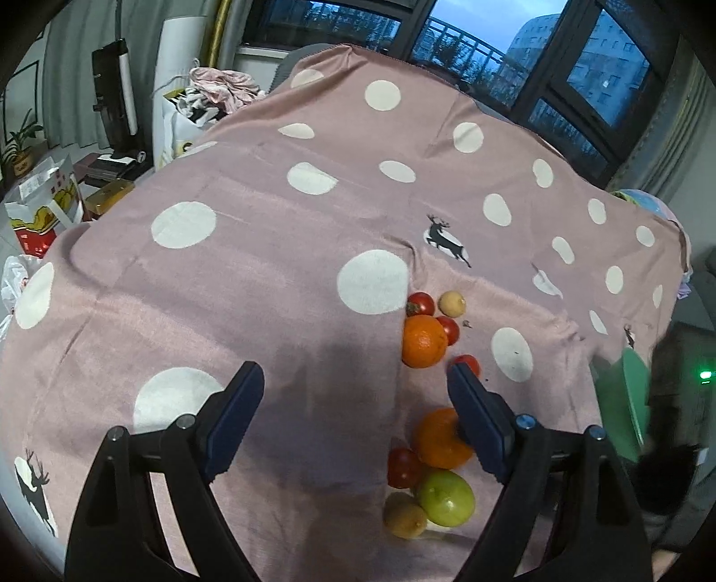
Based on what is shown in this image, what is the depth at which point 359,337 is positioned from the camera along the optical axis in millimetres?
199

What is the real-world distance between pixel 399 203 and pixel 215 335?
11.91 inches

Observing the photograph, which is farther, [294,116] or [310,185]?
[294,116]

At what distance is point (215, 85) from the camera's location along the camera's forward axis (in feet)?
1.225

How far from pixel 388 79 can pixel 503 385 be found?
0.547 meters

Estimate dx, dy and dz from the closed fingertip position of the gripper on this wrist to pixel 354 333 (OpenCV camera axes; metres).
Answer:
(-0.003, -0.005, 0.072)

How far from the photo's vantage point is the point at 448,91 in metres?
0.417

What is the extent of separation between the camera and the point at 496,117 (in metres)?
0.450

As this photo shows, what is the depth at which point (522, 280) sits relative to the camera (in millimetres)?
360

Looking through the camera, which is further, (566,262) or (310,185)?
(566,262)

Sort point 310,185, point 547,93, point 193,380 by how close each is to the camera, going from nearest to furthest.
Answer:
point 193,380 → point 310,185 → point 547,93

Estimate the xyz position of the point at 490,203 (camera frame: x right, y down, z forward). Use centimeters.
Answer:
(24.1, -16.3, 44.4)

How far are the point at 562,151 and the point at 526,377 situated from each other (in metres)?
1.477

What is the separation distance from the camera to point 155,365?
0.143 meters

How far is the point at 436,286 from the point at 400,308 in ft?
0.261

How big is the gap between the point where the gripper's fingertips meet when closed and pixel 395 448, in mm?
75

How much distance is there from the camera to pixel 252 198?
271 millimetres

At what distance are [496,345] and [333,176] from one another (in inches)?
11.76

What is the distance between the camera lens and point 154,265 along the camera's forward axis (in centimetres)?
18.5

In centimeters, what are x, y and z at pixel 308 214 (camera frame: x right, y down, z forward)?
(-5.3, -8.2, 27.6)

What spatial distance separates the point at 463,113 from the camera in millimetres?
430

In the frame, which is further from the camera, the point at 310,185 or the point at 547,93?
the point at 547,93

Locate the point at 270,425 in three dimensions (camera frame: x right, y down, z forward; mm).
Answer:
(-54, 81, 149)

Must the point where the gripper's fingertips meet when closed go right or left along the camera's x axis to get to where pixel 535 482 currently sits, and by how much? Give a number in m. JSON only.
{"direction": "right", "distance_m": 0.043}

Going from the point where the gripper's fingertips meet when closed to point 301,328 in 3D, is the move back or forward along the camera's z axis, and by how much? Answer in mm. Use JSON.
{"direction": "forward", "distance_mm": 72}

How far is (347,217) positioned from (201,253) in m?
0.160

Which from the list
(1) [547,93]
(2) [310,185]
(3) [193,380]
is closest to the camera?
(3) [193,380]
